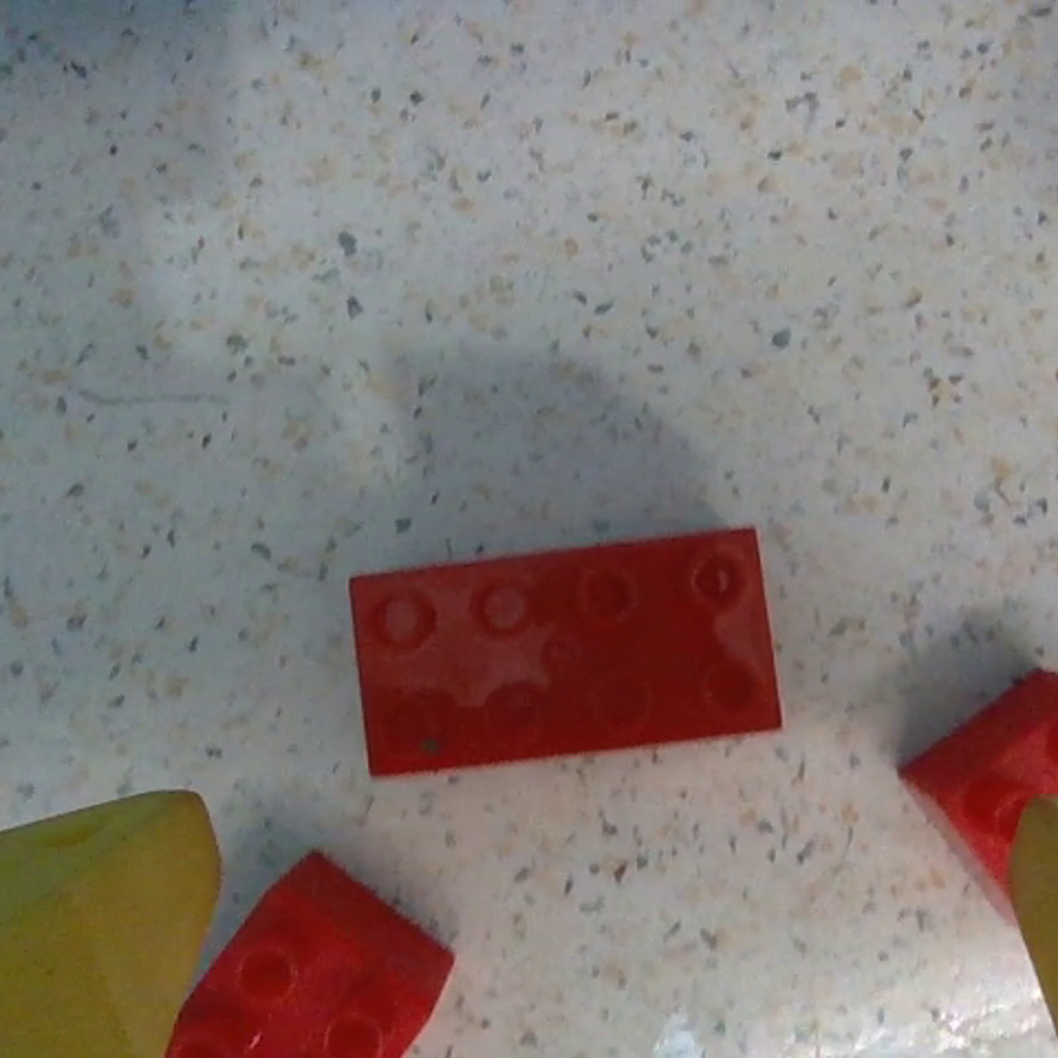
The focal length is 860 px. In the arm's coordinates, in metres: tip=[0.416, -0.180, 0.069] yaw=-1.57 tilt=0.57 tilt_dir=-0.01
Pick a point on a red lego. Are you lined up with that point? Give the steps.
Red lego: pixel (620, 644)
Spot straight below the gripper: (608, 757)
Offset right in the image: about 0.002 m
Offset up in the image: about 0.020 m
Image right, in the arm's axes = (cos(yaw), sin(yaw)) = (cos(-1.57), sin(-1.57)) = (0.001, -1.000)
Image up, in the arm's axes = (-sin(yaw), cos(yaw)) = (1.000, 0.001)
Move = offset right * image right + offset up * image up = 0.002 * (0.001, -1.000) + 0.020 * (1.000, 0.001) = (0.020, -0.002) m
Target = tip + move = (0.416, -0.180) + (0.020, -0.002) = (0.436, -0.182) m
Length of the move = sqrt(0.020^2 + (-0.002)^2) = 0.02010 m
Lined up (within 0.02 m)? 0.02010 >= 0.02, so no
